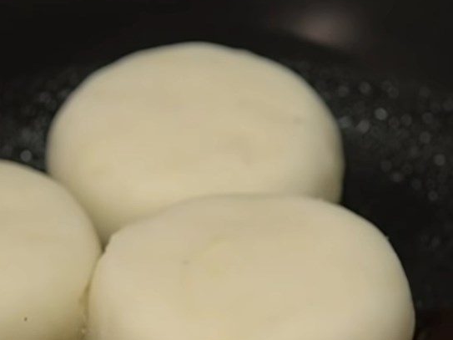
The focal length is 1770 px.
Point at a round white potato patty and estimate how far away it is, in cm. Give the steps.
Position in the image: (254, 309)
Endpoints: (91, 289), (411, 329)
Span in the image = sqrt((411 - 91)^2 + (329 - 289)^2) = 322 px
True span ≈ 7.4 cm
Depth = focal length * true span / span in the image = 1770 * 7.4 / 322 = 40.7 cm
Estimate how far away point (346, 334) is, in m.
0.398
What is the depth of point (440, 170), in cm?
49.0
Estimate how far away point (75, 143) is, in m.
0.461
